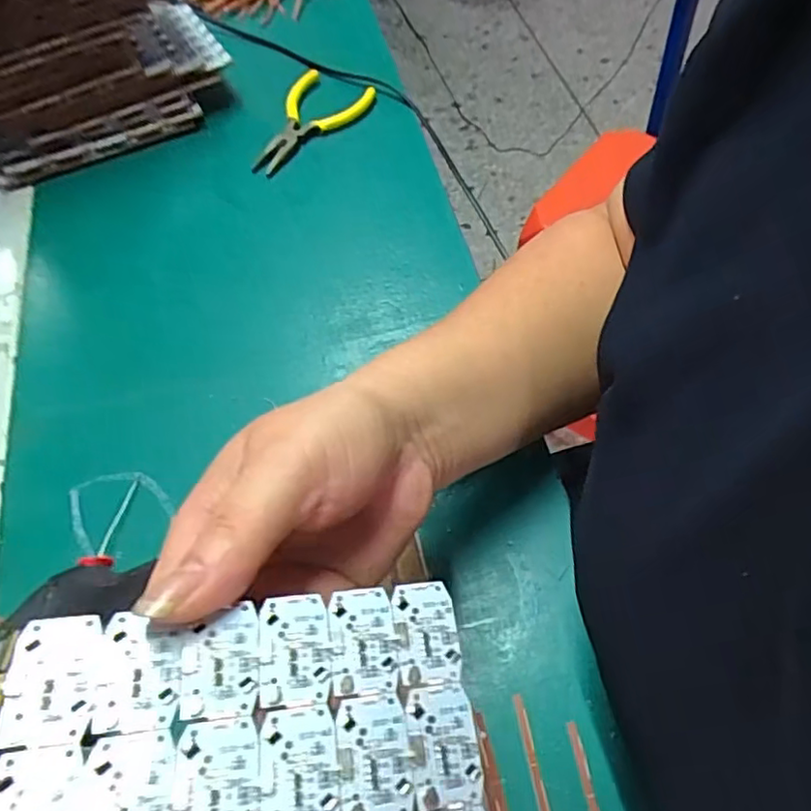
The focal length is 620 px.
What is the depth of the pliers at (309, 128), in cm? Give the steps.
Opposite edges: (252, 168), (375, 89)
Actual size across the line of sight ~ 12.0 cm
Size in pixels = sqrt((375 - 252)**2 + (168 - 89)**2) = 146 px
Distance from the camera = focal length * actual size / size in pixels = 620 * 12.0 / 146 = 51.0 cm
